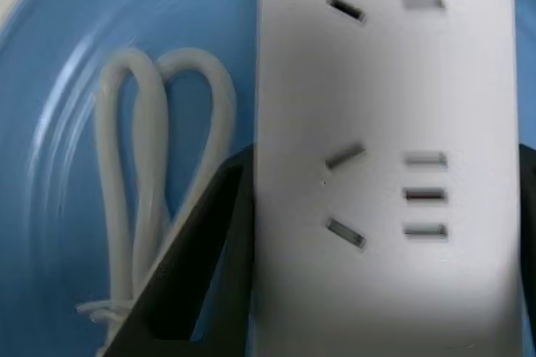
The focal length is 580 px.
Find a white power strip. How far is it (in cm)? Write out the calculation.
Pixel: (386, 150)
Opposite edges: (256, 179), (517, 179)
Size in pixels = 517 − 256 = 261 px
Actual size ≈ 4.9 cm
Distance = focal length × actual size ÷ size in pixels = 580 × 4.9 ÷ 261 = 10.9 cm
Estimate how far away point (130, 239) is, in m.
0.169
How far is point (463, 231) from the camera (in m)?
0.105
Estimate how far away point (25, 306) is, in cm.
16.5
